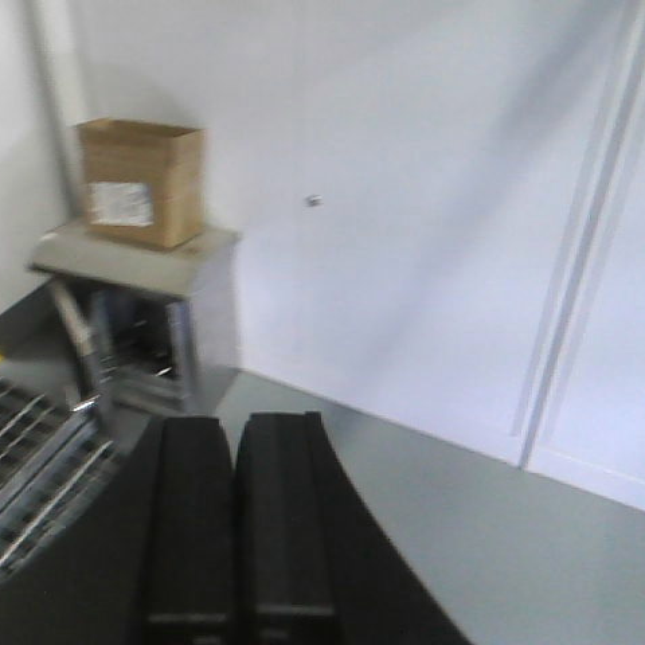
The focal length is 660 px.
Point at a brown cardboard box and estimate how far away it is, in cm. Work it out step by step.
Position in the image: (133, 153)
Edge pixels: (140, 122), (140, 242)
Span in the image = 242 − 122 = 120 px
True span ≈ 25.0 cm
Distance = focal length × true span ÷ span in the image = 660 × 25.0 ÷ 120 = 137.5 cm
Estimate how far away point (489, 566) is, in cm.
115.2
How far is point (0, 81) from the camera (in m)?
1.447
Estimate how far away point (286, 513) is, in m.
0.088
